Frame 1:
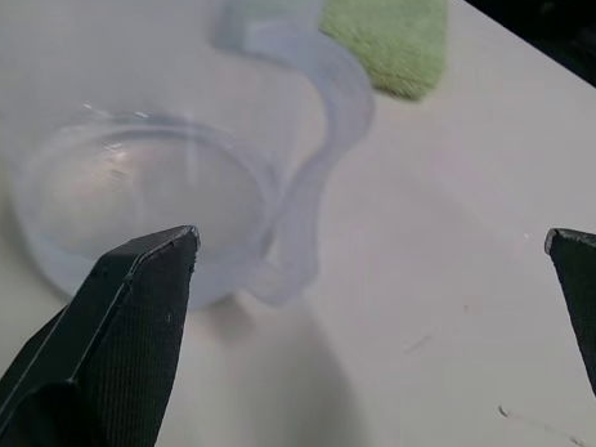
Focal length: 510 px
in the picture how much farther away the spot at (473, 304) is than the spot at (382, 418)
37 mm
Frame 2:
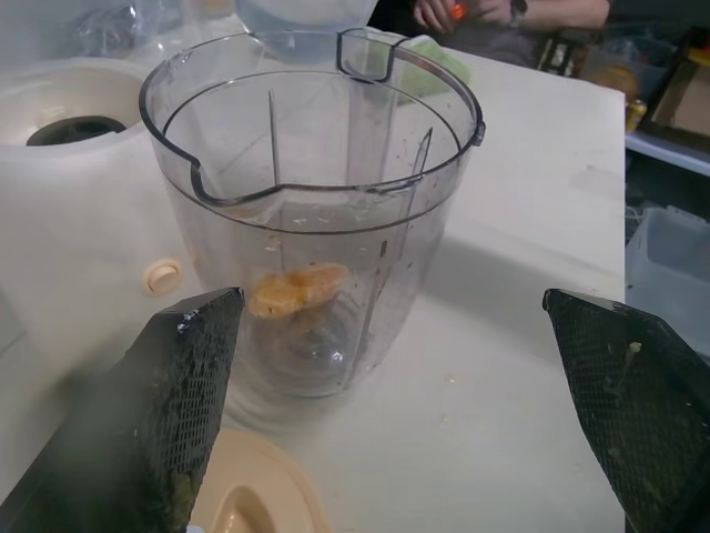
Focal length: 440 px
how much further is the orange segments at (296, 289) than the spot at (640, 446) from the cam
97 mm
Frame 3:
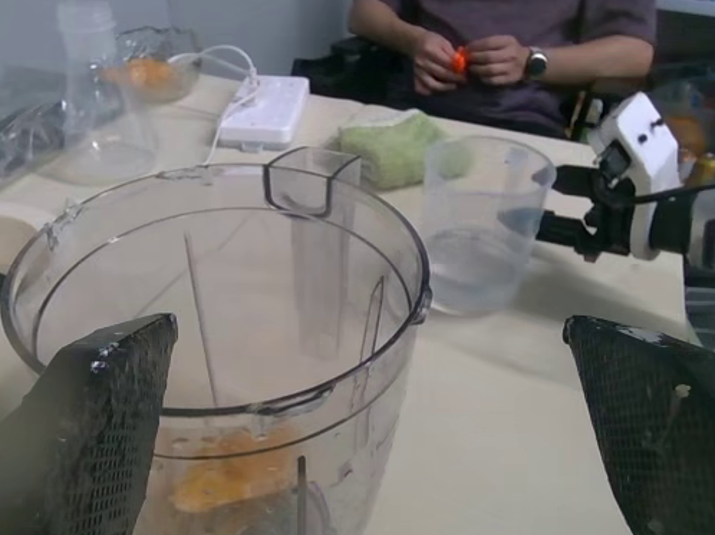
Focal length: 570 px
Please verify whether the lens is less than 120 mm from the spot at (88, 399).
Yes
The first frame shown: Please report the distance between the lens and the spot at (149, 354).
74 mm
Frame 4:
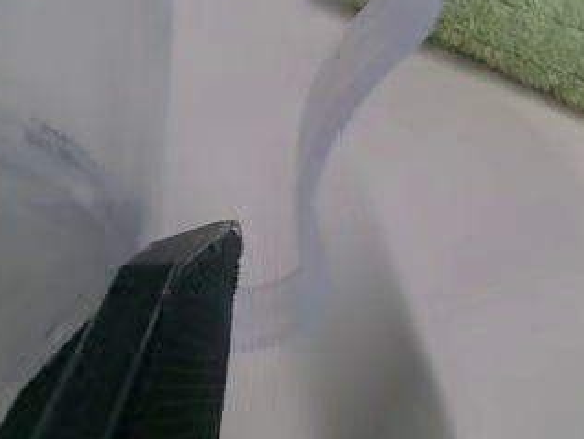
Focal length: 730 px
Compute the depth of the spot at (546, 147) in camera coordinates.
204 mm
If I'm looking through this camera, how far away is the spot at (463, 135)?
201 mm
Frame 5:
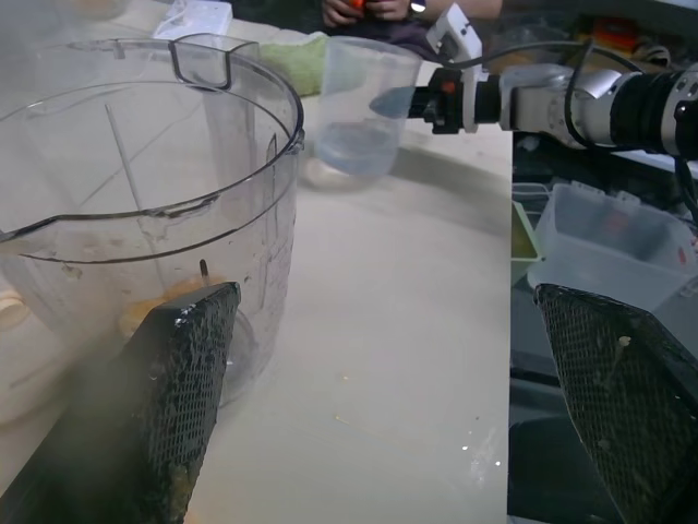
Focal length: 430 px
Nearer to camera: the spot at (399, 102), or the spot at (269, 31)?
The spot at (399, 102)
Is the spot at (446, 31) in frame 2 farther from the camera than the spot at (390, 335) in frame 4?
Yes
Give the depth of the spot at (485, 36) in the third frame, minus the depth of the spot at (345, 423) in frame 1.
983 mm
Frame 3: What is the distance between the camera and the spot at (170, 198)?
220 mm
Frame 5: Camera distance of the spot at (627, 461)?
67 mm
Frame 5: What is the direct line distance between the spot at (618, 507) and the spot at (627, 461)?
9 mm
